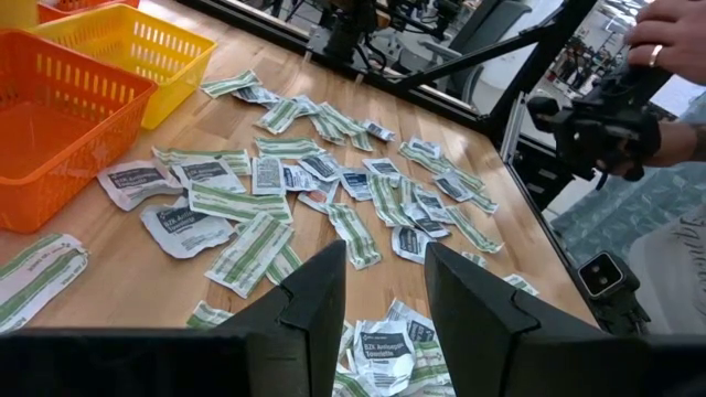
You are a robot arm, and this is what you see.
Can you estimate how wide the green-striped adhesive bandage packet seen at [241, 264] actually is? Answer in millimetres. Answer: 34 mm
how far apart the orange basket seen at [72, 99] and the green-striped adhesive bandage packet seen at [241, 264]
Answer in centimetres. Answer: 21.4 cm
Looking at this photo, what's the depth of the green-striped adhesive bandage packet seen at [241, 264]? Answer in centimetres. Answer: 27.3 cm
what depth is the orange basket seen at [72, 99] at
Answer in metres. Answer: 0.309 m
